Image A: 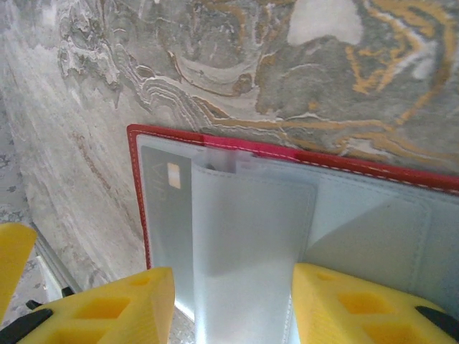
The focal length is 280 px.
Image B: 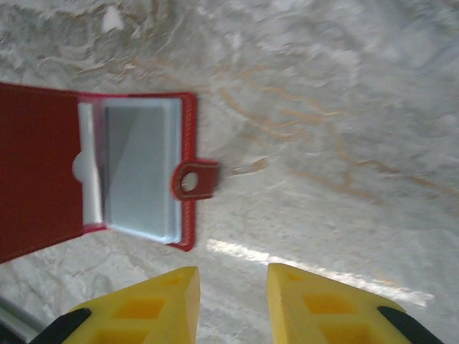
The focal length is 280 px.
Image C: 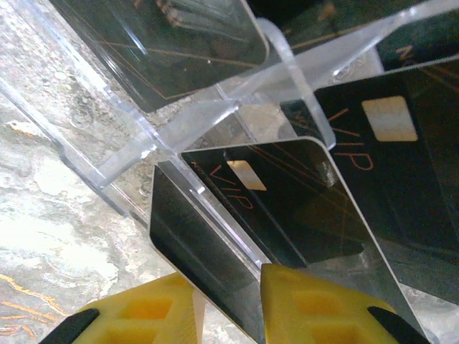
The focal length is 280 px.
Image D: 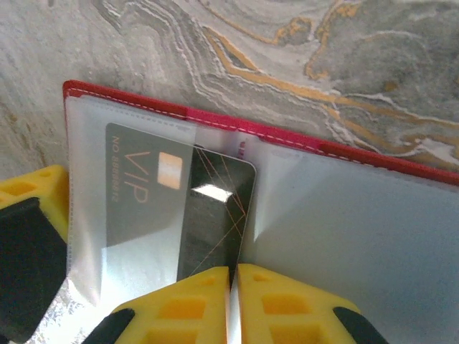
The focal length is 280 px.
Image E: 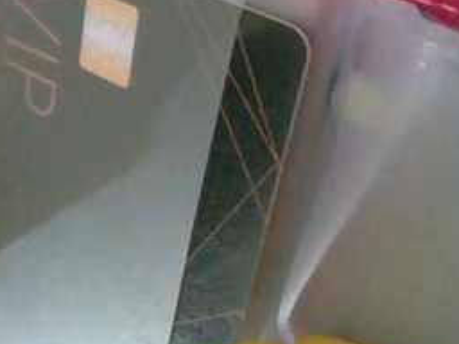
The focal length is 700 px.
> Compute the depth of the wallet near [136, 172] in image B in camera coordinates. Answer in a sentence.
The camera sees the wallet near [136, 172] in image B at a depth of 0.196 metres.
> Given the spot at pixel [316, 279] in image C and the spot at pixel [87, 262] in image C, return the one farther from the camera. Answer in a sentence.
Between the spot at pixel [316, 279] in image C and the spot at pixel [87, 262] in image C, the one lying at greater depth is the spot at pixel [87, 262] in image C.
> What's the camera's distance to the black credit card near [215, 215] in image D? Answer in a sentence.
In camera coordinates, the black credit card near [215, 215] in image D has a depth of 0.093 metres.
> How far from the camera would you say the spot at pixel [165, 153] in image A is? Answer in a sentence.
The spot at pixel [165, 153] in image A has a depth from the camera of 0.137 metres.
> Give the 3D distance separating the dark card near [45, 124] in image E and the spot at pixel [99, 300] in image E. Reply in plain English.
Straight-line distance, the dark card near [45, 124] in image E to the spot at pixel [99, 300] in image E: 0.030 metres.
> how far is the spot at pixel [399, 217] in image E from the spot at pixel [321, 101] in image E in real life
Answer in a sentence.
Measured point to point, the spot at pixel [321, 101] in image E and the spot at pixel [399, 217] in image E are 0.017 metres apart.
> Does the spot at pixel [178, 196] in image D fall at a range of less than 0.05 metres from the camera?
Nope.
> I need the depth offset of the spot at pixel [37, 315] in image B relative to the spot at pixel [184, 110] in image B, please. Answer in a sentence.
Behind the spot at pixel [184, 110] in image B, at a greater camera distance, sits the spot at pixel [37, 315] in image B, by 0.134 metres.
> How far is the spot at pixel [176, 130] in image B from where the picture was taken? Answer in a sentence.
The spot at pixel [176, 130] in image B is at a depth of 0.177 metres.
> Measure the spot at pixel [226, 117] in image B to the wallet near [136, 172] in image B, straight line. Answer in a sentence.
The wallet near [136, 172] in image B lies at a distance from the spot at pixel [226, 117] in image B of about 0.078 metres.
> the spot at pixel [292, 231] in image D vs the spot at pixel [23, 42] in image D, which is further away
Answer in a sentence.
Comparing the spot at pixel [292, 231] in image D with the spot at pixel [23, 42] in image D, the object at greater depth is the spot at pixel [23, 42] in image D.
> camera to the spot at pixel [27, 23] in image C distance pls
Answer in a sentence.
Measured from the camera, the spot at pixel [27, 23] in image C is 0.089 metres away.
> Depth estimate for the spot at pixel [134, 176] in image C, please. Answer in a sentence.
The range from the camera to the spot at pixel [134, 176] in image C is 0.115 metres.
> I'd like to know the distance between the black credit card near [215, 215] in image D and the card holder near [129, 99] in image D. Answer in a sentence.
The black credit card near [215, 215] in image D and the card holder near [129, 99] in image D sit about 0.053 metres from each other.
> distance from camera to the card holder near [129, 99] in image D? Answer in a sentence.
The picture puts the card holder near [129, 99] in image D at a depth of 0.103 metres.
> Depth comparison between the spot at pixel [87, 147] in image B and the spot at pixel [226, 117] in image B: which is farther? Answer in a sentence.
Between the spot at pixel [87, 147] in image B and the spot at pixel [226, 117] in image B, the more distant from the lens is the spot at pixel [87, 147] in image B.
